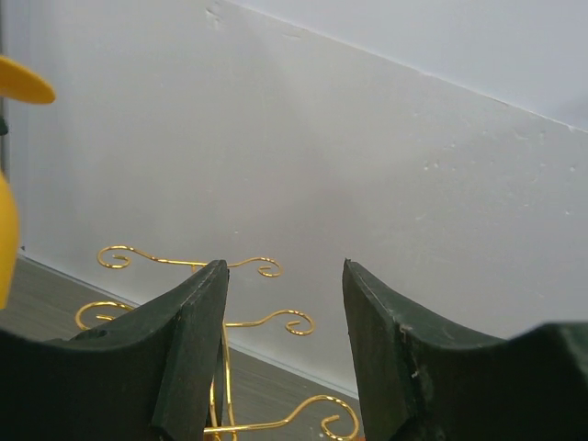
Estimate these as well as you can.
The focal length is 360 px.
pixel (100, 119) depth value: 630 millimeters
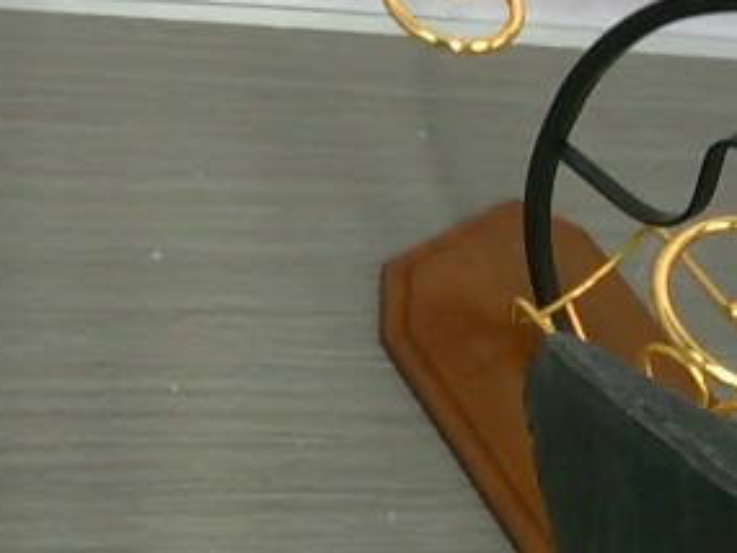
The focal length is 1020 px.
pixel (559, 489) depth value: 139 millimeters
